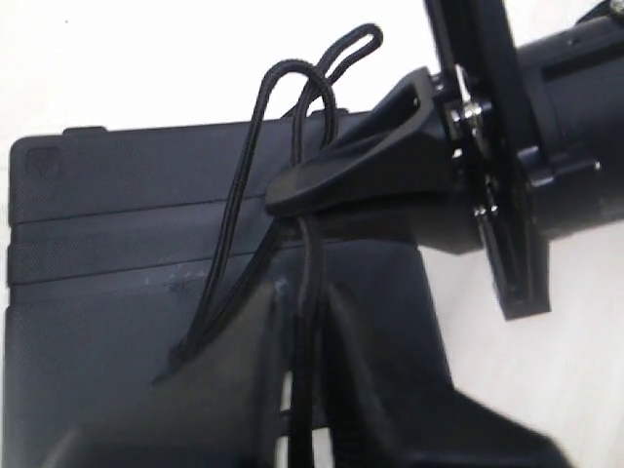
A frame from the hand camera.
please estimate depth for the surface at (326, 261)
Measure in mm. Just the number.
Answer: 323
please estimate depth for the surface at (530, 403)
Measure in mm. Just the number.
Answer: 377
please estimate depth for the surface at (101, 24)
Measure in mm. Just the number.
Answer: 423
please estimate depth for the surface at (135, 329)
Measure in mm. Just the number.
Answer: 294
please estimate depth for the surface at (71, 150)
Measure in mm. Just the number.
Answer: 321
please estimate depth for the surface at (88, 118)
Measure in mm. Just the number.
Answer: 393
